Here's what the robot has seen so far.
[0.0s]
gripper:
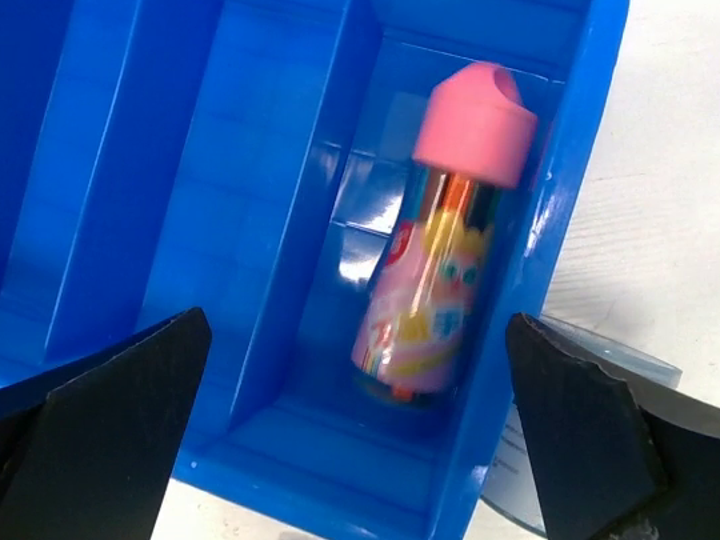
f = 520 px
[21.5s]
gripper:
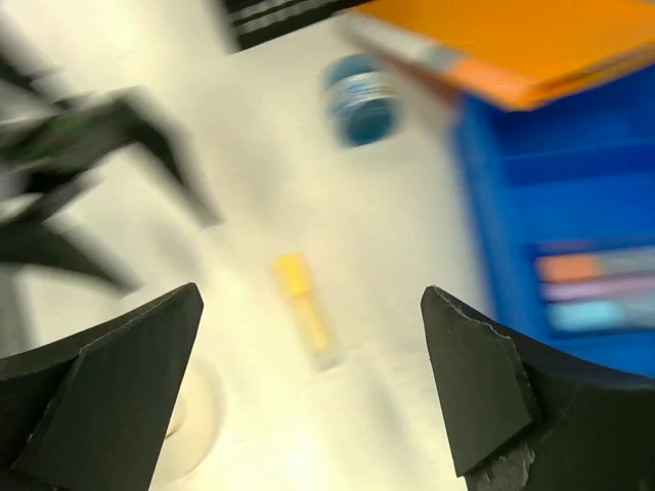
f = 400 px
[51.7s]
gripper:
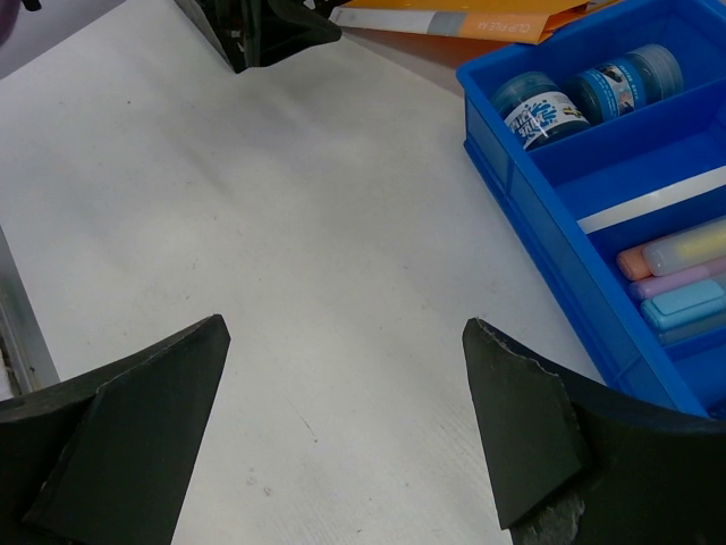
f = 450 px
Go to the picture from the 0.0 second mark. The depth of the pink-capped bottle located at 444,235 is 19.7 cm.
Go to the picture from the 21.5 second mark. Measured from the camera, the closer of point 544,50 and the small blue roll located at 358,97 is point 544,50.
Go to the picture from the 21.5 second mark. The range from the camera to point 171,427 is 35.5 cm.
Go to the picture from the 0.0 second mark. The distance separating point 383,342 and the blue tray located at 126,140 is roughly 13.3 cm.
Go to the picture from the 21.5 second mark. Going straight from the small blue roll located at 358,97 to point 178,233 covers 23.7 cm.
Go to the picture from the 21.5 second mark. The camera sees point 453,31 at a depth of 41.8 cm.
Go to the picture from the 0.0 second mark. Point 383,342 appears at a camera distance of 19.9 cm.
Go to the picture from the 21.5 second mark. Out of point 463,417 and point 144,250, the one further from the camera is point 144,250.
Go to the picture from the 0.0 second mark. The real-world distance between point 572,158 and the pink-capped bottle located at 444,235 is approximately 5.6 cm.
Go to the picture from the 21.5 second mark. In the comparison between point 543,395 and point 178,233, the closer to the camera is point 543,395.
